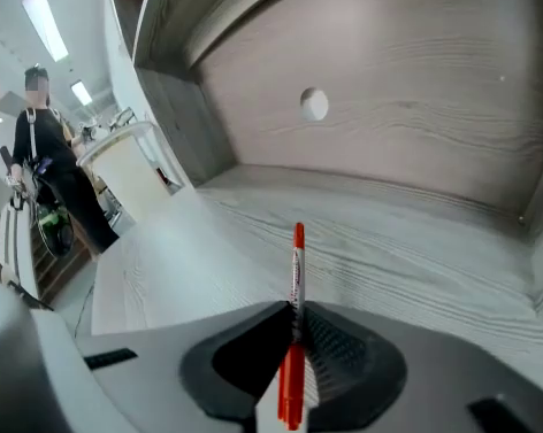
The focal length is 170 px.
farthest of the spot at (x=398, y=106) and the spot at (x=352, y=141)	the spot at (x=352, y=141)
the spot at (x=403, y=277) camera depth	10.5 centimetres
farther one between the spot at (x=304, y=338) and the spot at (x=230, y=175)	the spot at (x=230, y=175)
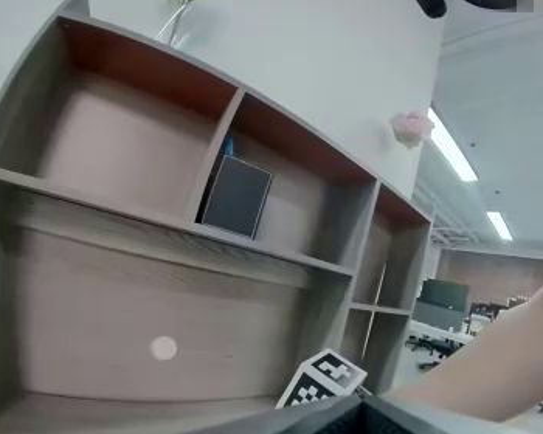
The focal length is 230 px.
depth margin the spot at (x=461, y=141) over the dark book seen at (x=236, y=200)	139.4 centimetres
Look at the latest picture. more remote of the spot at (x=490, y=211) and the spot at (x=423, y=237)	the spot at (x=490, y=211)
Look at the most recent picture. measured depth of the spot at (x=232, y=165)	40.8 centimetres
